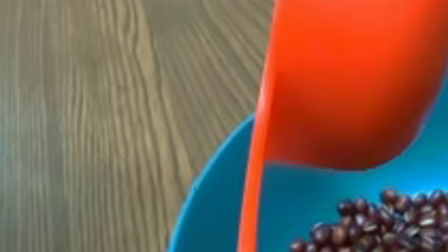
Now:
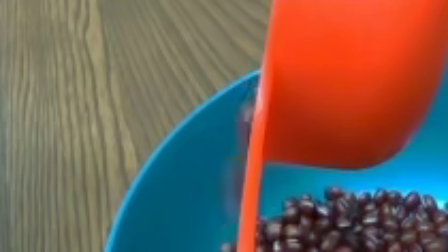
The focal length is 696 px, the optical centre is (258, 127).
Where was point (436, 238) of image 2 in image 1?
out of view
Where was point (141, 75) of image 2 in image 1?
[192, 86]
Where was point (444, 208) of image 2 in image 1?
out of view
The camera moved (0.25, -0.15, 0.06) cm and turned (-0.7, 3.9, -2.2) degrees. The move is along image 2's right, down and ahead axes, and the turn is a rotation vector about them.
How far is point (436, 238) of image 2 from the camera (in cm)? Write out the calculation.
In image 1: out of view, so can't triangulate
Estimated depth ≈ 25.6 cm
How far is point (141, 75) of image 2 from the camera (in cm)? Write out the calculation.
In image 1: (192, 86)
Lens distortion: small
Corrected for the turn = (192, 86) rotated by (0.7, -3.9, 2.2) degrees = (146, 74)
Disparity in x = 146 - 141 = 5 px, too small to triangulate
Estimated depth ≈ 41.9 cm
